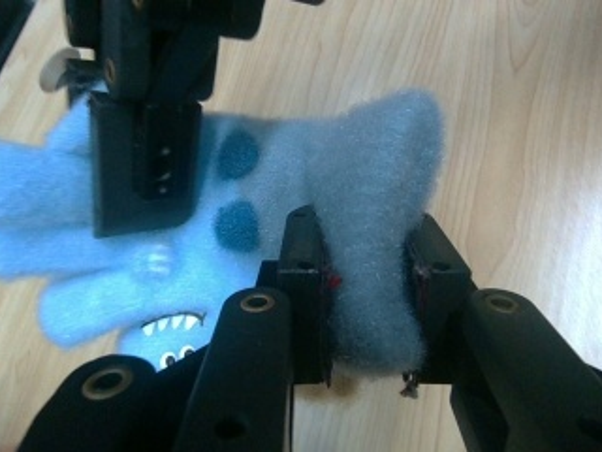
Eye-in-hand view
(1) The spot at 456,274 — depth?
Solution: 6.7 centimetres
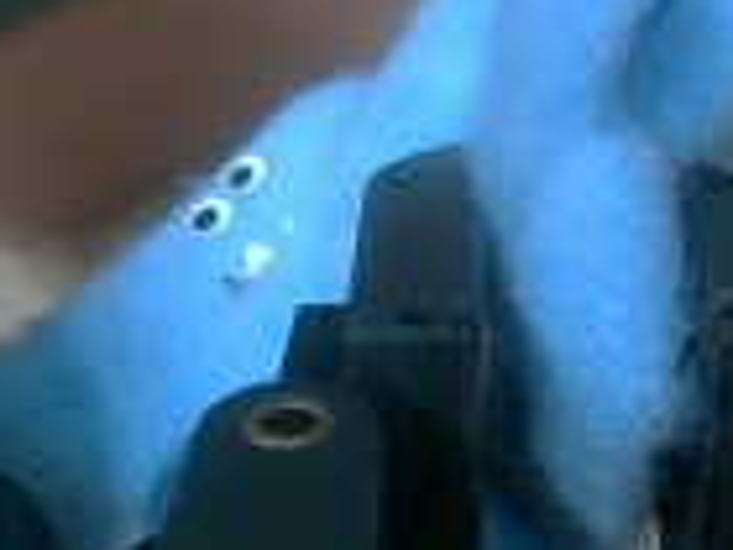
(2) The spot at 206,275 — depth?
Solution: 11.2 centimetres
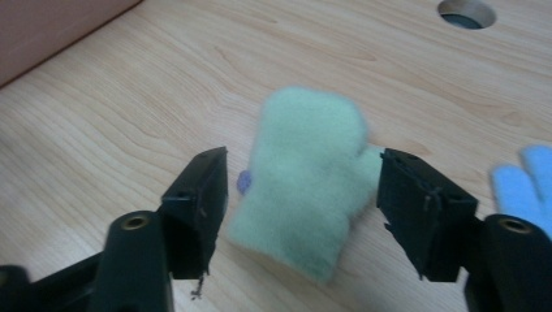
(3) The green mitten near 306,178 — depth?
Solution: 16.0 centimetres
